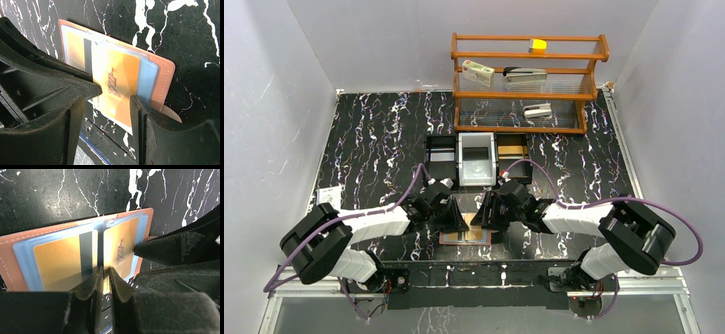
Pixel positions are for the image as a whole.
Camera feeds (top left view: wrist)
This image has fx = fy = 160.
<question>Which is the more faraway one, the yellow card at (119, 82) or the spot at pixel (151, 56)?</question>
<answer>The yellow card at (119, 82)</answer>
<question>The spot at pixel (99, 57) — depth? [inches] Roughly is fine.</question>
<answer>6 in</answer>
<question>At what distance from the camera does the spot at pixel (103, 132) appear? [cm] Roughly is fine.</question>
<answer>25 cm</answer>
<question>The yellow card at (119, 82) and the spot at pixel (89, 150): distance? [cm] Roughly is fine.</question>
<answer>22 cm</answer>
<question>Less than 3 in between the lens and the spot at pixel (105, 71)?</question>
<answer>No</answer>
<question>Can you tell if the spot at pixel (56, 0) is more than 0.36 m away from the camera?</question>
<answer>No</answer>
